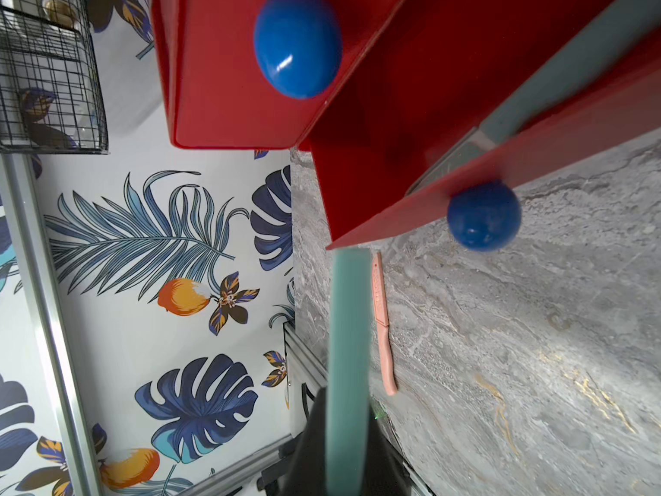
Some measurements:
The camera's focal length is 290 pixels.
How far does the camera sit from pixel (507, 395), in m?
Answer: 0.245 m
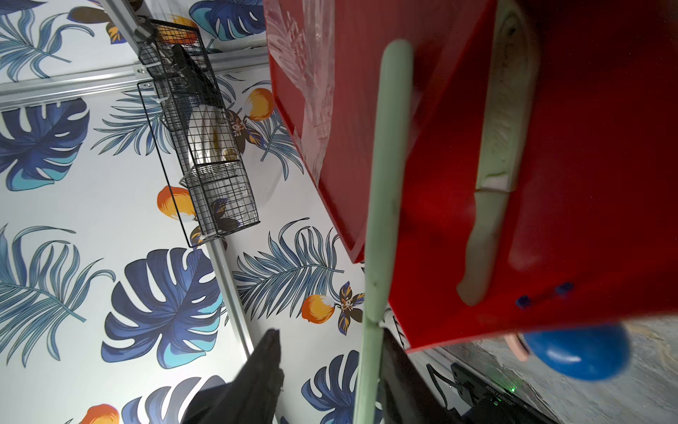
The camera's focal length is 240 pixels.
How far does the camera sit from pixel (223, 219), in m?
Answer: 0.523 m
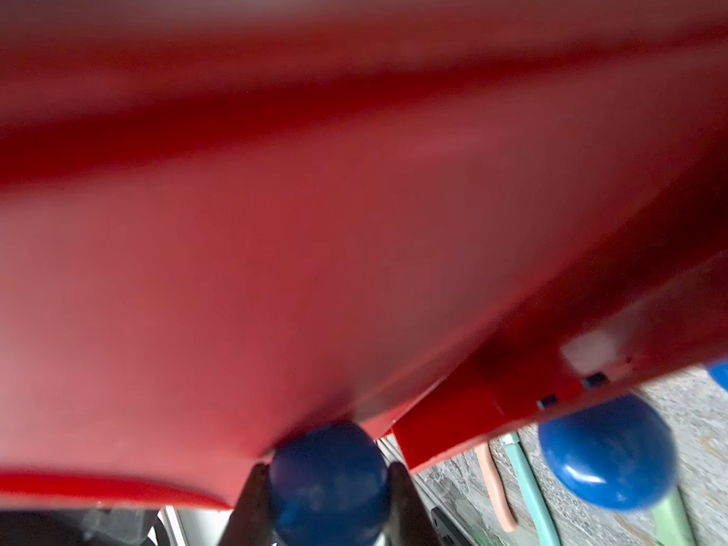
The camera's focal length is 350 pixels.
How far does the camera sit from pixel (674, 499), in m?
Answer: 0.207 m
